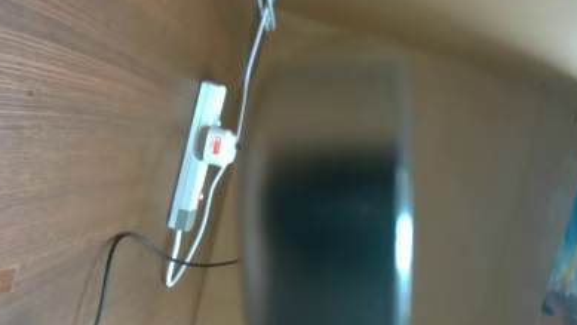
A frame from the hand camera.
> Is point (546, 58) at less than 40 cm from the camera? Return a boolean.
False
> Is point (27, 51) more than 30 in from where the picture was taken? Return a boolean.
False
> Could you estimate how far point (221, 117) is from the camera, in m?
About 0.839 m.
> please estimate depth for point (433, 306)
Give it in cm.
About 107.6 cm.
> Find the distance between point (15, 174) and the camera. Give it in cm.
About 30.3 cm.
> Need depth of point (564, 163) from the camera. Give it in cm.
About 103.9 cm.
